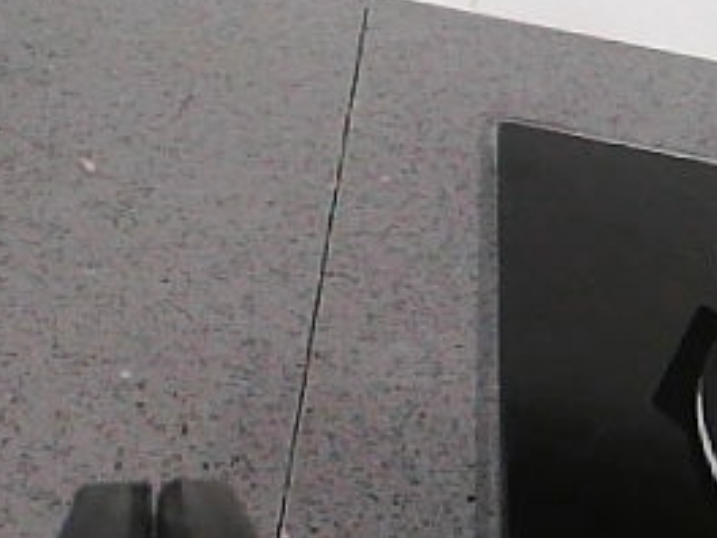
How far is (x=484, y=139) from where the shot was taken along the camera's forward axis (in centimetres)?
55.9

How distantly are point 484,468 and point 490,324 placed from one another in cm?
7.1

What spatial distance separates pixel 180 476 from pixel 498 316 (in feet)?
0.463

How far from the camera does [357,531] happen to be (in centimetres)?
36.9

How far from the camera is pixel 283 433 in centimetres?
39.3

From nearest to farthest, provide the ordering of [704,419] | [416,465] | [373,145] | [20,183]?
[416,465]
[704,419]
[20,183]
[373,145]

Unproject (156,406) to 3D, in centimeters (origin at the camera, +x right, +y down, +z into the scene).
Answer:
(-5.8, 4.0, 38.9)

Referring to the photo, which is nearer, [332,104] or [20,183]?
[20,183]

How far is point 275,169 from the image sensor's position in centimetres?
51.0

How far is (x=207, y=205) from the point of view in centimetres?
48.0

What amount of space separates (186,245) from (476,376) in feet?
0.348

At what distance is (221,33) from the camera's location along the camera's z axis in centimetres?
58.9

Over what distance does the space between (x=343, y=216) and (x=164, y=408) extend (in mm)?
132

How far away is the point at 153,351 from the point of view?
1.336 feet

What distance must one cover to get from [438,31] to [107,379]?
0.300 meters

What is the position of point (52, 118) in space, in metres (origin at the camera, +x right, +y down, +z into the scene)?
(-0.115, -0.058, 0.503)

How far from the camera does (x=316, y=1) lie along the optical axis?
0.632m

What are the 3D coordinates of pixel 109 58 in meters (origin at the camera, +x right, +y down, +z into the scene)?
(-0.102, -0.088, 0.551)

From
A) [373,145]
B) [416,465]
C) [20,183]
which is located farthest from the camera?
[373,145]

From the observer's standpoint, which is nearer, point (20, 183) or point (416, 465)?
point (416, 465)

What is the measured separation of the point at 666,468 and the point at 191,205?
0.181m

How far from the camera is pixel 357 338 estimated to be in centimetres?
43.7
